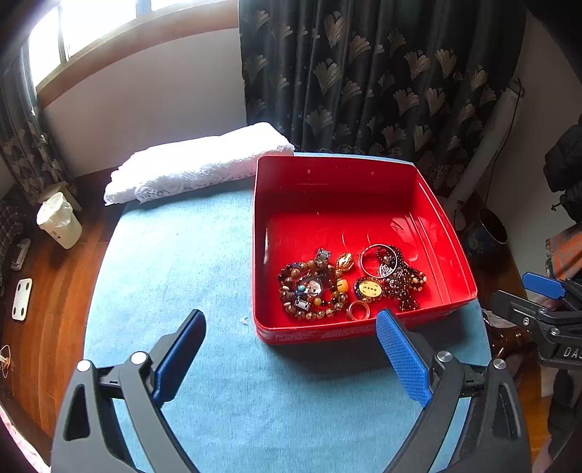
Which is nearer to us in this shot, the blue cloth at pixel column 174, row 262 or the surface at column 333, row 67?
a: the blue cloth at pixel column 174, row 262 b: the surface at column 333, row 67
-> a
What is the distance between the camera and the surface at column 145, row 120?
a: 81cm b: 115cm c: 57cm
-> a
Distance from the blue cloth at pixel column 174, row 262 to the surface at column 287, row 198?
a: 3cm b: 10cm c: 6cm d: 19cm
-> d
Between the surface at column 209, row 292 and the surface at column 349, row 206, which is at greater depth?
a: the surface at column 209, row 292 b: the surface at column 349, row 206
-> b
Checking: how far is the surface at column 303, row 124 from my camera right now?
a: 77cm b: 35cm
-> a
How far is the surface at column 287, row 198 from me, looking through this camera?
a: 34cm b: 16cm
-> a
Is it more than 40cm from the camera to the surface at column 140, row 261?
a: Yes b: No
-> b
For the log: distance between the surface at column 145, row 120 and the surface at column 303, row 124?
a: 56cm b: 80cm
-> b
